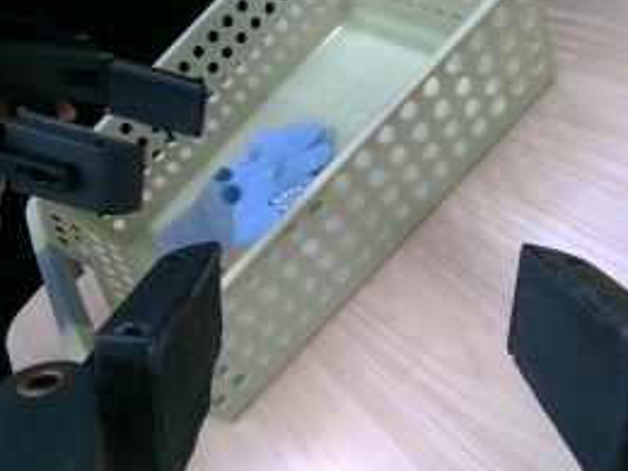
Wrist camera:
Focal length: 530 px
**Where along the depth axis is the blue glove near (252, 187), counting from the camera? Answer in a sentence.**
The blue glove near (252, 187) sits about 34.1cm away.

**Can you tell how far pixel (496, 160) is from the camera? Tell me briefly.**
28.3cm, roughly.

**Is pixel (332, 445) at a shallower depth than pixel (571, 409)? (Y/N)**
N

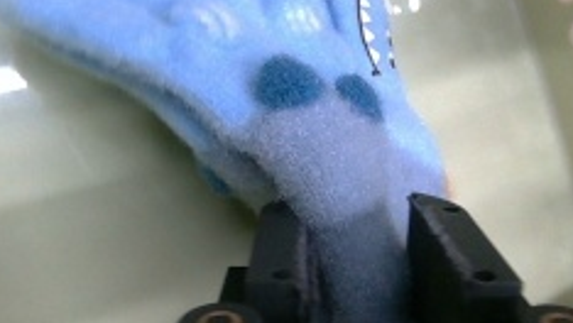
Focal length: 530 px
**Where along the depth axis is the blue glove near (285, 96), counting from the camera? Answer in a sentence.**
The blue glove near (285, 96) sits about 8.5cm away.

**Can you tell how far pixel (407, 170) is from the camera? Tell me briefly.**
10.8cm, roughly.

**Is pixel (273, 184) at a shallower depth than pixel (527, 42)? (Y/N)**
Y

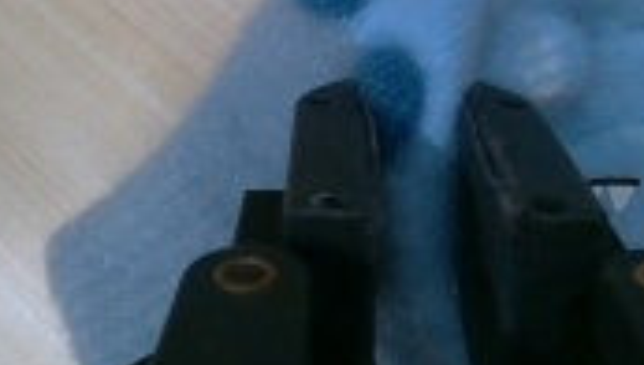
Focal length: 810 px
**Where along the depth axis is pixel (415, 121), counting from the camera? Answer in a sentence.**
Pixel (415, 121) sits about 8.5cm away.

**Can you tell how far pixel (474, 121) is from the camera? Tell me briefly.**
8.0cm, roughly.

**Is pixel (80, 128) at a shallower depth than pixel (545, 299)? (Y/N)**
N

